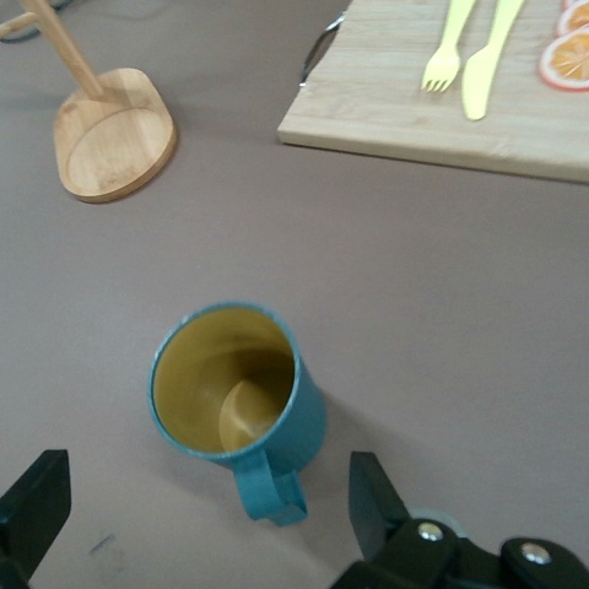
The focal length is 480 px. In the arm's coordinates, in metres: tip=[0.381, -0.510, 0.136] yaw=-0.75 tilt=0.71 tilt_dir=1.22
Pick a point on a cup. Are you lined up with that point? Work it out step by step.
Cup: pixel (233, 395)
Going straight down, the gripper lands at: (264, 507)
Gap right in the image ≈ -0.039 m
Gap up in the image ≈ 0.083 m
Image right, in the arm's axes = (cos(yaw), sin(yaw)) = (cos(-0.75), sin(-0.75)) = (0.732, -0.682)
Image up, in the arm's axes = (-sin(yaw), cos(yaw)) = (0.682, 0.732)
Move = gap right × image right + gap up × image up = -0.039 × (0.732, -0.682) + 0.083 × (0.682, 0.732) = (0.028, 0.087) m
Goal = tip + move = (0.381, -0.510) + (0.028, 0.087) = (0.409, -0.423) m
Length of the move = √(0.028² + 0.087²) = 0.091 m
Lined up (within 0.02 m)? 0.091 ≥ 0.02, so no
